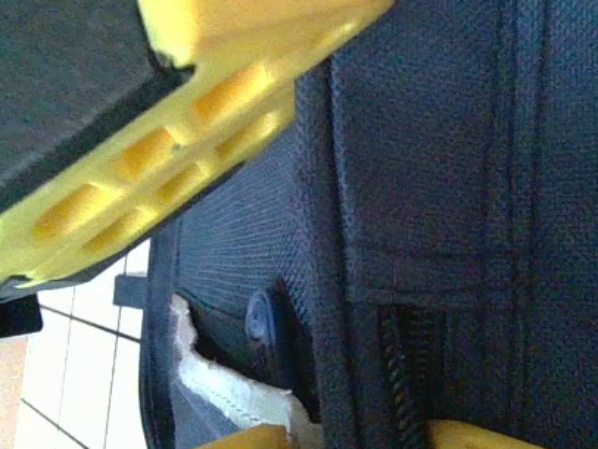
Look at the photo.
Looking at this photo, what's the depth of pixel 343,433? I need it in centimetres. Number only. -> 8
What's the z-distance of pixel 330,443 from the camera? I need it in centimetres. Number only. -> 8
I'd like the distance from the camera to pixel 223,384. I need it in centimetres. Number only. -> 11
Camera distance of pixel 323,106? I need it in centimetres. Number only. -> 8
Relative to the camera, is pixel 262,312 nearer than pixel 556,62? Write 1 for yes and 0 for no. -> 0
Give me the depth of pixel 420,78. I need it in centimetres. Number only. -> 8
